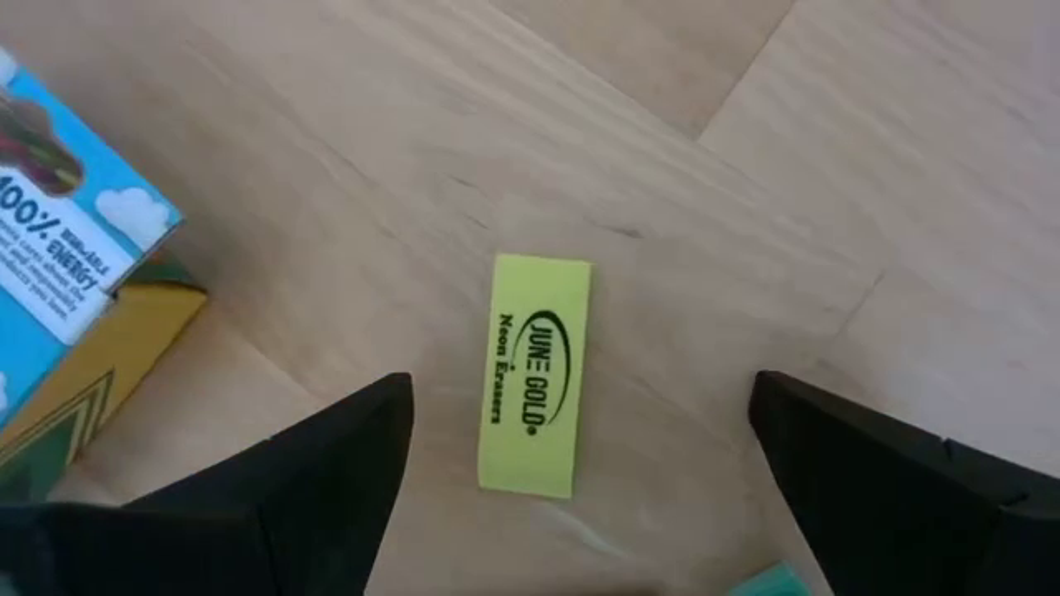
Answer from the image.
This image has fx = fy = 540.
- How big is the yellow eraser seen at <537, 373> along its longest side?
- about 4.7 cm
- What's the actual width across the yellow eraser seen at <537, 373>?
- about 2.0 cm
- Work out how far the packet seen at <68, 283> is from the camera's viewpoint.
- about 9.6 cm
